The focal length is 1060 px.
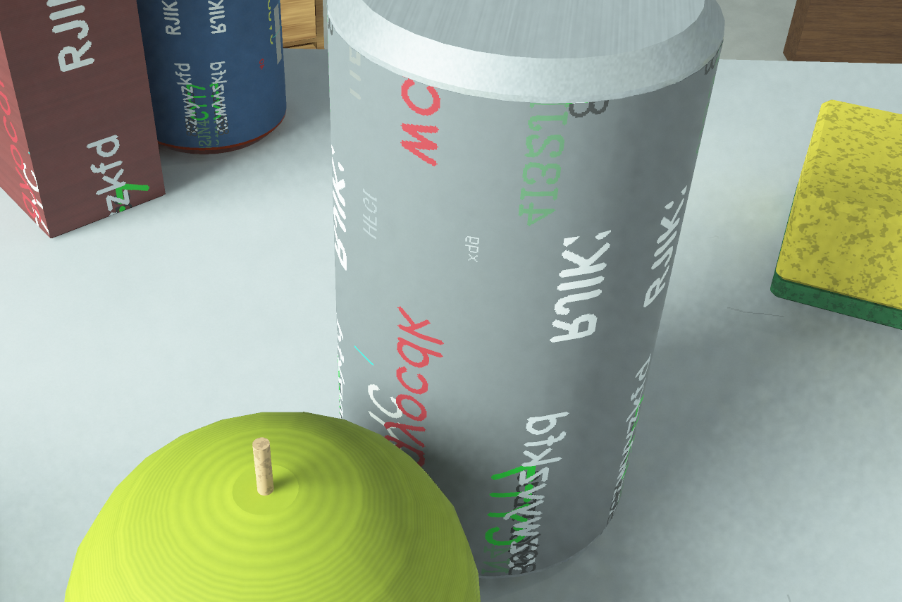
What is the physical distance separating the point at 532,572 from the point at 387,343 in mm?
66

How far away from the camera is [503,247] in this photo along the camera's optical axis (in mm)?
169

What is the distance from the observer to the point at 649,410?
0.271 metres

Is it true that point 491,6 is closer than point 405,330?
Yes

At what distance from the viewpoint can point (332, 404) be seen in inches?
10.54

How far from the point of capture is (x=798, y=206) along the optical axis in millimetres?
290

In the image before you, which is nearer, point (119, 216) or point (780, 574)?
point (780, 574)

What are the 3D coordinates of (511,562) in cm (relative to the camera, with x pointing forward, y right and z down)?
(22.1, 1.3, 5.4)

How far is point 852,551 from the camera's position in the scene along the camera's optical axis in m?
0.239

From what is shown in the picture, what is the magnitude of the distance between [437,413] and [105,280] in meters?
0.145

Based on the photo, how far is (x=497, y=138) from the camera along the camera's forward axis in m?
0.157

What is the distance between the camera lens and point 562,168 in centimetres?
16.0

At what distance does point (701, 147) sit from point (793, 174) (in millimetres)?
33

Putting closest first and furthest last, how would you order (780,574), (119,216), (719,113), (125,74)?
(780,574)
(125,74)
(119,216)
(719,113)

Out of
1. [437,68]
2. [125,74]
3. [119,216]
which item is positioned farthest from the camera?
[119,216]

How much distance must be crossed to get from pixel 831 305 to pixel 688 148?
14.9cm

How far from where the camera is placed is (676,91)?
16.0 centimetres

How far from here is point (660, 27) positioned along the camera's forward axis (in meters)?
0.162

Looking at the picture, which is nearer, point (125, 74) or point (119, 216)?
point (125, 74)

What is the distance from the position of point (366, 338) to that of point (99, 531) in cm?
5.8

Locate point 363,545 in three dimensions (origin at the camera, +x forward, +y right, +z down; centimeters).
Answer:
(15.9, -1.3, 3.7)

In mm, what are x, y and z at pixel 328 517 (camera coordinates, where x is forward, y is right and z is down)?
(160, -19, 33)

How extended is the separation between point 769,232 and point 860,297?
45 mm
